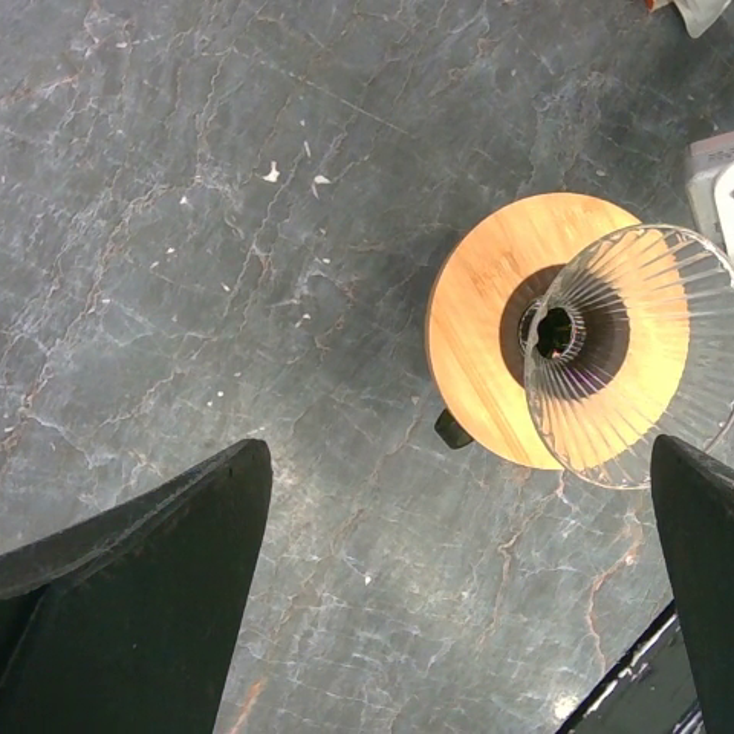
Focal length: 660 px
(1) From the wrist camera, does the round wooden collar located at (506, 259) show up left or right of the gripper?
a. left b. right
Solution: b
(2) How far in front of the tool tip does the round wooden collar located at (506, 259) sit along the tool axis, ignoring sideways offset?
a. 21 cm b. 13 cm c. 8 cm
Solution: b
